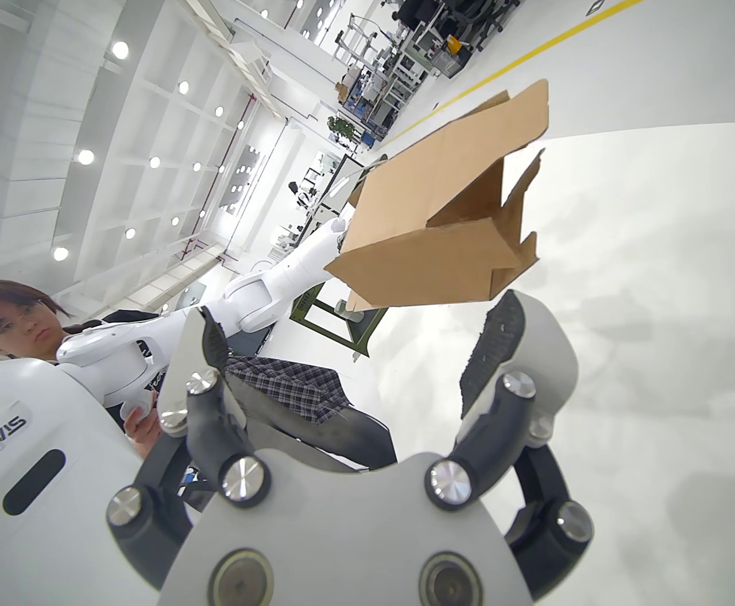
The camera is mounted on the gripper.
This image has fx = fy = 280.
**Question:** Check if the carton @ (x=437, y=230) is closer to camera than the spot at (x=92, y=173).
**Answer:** Yes

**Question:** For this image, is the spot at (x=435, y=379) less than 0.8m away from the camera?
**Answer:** Yes

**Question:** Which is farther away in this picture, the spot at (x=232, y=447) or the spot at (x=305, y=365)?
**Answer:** The spot at (x=305, y=365)

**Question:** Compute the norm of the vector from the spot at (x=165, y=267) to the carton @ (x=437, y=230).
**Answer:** 7.609m

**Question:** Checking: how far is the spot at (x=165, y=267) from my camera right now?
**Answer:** 6.278m

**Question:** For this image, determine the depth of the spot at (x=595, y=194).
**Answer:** 0.337m

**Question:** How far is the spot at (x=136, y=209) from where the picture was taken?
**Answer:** 4.968m

